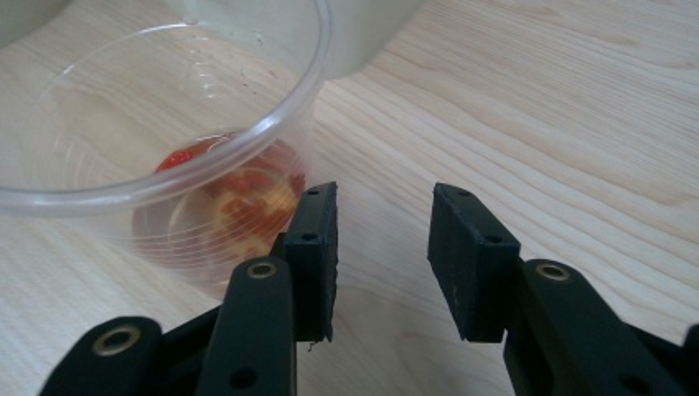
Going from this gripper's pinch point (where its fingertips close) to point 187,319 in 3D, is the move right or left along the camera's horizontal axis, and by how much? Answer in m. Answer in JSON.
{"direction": "left", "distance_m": 0.065}

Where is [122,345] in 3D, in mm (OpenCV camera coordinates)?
(-34, 22, 54)

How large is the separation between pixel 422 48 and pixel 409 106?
4.6cm

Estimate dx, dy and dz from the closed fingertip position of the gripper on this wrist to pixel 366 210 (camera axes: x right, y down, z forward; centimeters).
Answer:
(-0.1, -0.1, 3.9)

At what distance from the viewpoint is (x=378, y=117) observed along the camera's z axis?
17.6 centimetres

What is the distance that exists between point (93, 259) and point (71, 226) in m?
0.019

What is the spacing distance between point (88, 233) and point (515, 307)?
0.154 m

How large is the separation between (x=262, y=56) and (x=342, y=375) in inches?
6.35

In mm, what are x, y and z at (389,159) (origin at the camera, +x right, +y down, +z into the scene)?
(19, -18, 164)

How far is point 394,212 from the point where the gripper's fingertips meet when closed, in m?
0.040

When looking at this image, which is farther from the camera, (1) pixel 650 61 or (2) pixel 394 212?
(1) pixel 650 61

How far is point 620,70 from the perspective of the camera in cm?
20.0

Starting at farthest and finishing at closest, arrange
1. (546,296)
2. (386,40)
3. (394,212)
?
(386,40)
(394,212)
(546,296)

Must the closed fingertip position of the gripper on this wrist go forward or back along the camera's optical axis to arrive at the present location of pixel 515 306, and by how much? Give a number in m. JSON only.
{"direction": "back", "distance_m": 0.041}

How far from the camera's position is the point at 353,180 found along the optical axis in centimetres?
15.8

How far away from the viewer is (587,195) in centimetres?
15.8

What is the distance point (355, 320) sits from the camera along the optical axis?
129 millimetres

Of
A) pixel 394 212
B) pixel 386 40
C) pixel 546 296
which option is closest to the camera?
pixel 546 296

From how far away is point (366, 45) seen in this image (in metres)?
0.186

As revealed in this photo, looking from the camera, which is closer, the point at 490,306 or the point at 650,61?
the point at 490,306

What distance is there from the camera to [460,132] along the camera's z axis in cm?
17.3

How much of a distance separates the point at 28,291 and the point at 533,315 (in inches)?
6.47

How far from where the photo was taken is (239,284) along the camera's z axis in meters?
0.065

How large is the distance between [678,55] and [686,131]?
0.061 meters

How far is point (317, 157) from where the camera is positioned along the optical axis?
0.164 meters

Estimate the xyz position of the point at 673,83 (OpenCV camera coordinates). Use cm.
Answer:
(17.8, -6.3, 19.5)

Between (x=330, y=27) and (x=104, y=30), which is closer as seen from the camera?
(x=330, y=27)
